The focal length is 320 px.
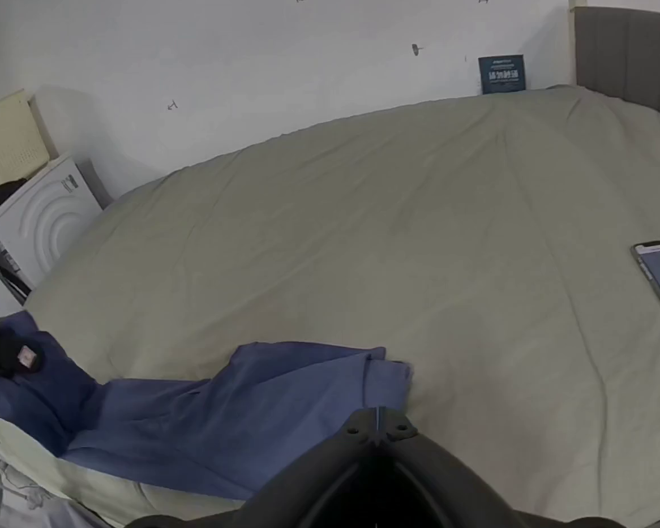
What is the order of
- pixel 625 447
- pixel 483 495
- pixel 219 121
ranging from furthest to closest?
pixel 219 121 > pixel 625 447 > pixel 483 495

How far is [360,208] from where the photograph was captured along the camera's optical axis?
1.700ft

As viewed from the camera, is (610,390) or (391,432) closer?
(391,432)

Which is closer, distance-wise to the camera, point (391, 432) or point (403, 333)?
point (391, 432)

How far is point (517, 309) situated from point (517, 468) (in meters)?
0.162

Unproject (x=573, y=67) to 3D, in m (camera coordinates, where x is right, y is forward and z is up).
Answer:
(0.889, 0.829, 0.778)

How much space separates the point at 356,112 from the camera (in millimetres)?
1150

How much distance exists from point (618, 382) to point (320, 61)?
4.062 ft

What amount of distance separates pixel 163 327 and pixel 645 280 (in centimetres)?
65.2

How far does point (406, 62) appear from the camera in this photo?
39.34 inches

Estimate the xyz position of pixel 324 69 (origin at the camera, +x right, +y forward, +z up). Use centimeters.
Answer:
(-4.3, 105.7, 71.6)

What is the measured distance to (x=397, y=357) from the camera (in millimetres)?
297

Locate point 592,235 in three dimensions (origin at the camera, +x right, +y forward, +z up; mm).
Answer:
(337, 320, 42)

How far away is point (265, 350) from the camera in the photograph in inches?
12.85

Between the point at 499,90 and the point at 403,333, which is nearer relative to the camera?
the point at 403,333

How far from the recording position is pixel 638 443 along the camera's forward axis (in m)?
0.146

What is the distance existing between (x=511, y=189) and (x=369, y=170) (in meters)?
0.280

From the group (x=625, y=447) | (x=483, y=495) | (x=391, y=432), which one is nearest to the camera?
(x=483, y=495)

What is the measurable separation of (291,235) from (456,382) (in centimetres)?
35.0

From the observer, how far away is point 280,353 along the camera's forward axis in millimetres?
319

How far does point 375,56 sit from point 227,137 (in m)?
0.677

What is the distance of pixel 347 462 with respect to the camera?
7.2 centimetres

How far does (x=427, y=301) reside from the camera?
0.337 metres
